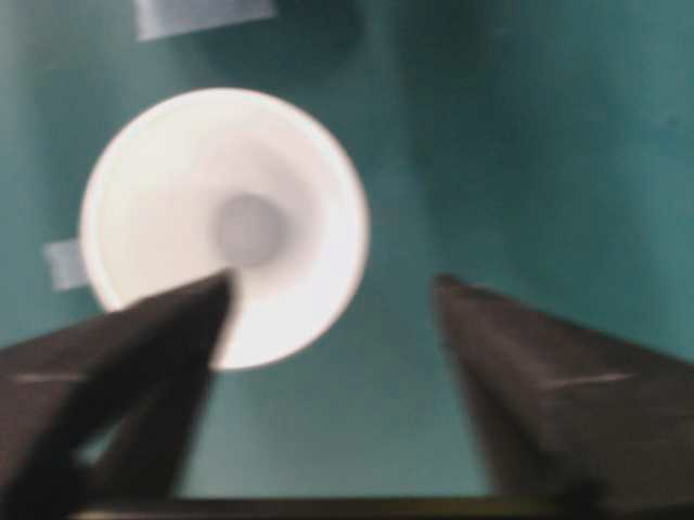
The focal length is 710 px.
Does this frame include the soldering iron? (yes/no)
no
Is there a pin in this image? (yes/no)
no
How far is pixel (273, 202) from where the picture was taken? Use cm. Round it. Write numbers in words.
twenty-six centimetres
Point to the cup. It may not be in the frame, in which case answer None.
(222, 222)
